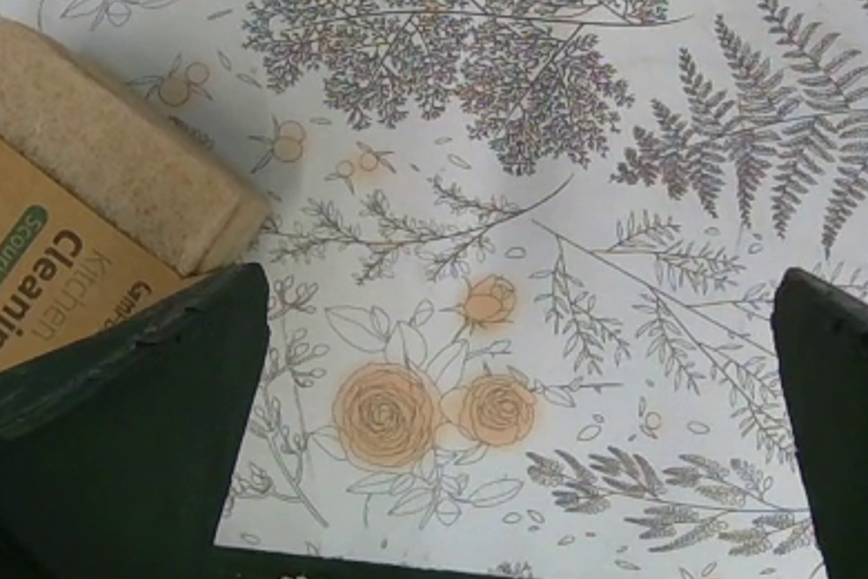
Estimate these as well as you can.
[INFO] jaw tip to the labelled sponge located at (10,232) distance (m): 0.195
